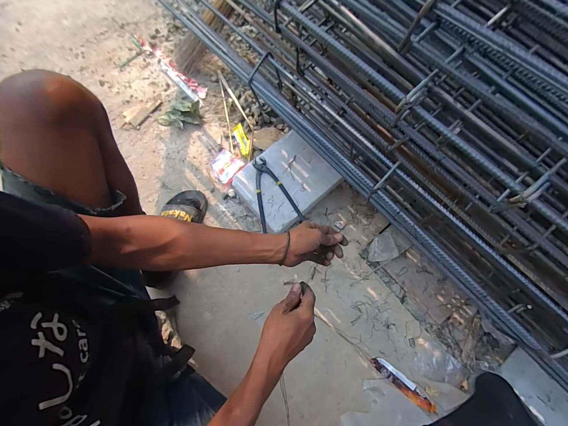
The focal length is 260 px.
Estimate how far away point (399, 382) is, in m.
0.601
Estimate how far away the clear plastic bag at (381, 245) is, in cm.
72.0
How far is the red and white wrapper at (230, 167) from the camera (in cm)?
77.8
